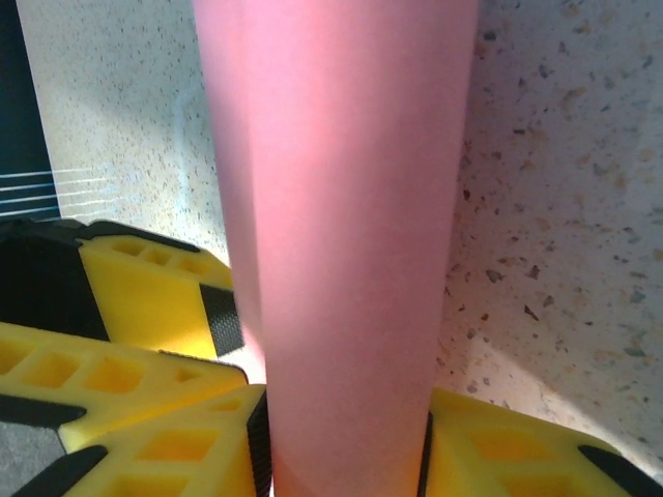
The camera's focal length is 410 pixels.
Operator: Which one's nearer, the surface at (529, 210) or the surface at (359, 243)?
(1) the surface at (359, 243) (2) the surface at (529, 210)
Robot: (1) the surface at (359, 243)
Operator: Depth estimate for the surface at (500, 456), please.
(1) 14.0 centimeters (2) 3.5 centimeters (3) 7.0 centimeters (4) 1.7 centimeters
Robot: (3) 7.0 centimeters
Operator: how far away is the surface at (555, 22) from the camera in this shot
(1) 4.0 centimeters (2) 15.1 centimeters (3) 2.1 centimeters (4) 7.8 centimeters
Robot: (4) 7.8 centimeters
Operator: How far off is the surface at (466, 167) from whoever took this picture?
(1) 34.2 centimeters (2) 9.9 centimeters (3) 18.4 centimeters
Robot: (2) 9.9 centimeters
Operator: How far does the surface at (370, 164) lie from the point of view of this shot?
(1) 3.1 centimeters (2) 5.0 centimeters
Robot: (2) 5.0 centimeters
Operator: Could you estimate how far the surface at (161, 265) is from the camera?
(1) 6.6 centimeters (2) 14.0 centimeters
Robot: (2) 14.0 centimeters
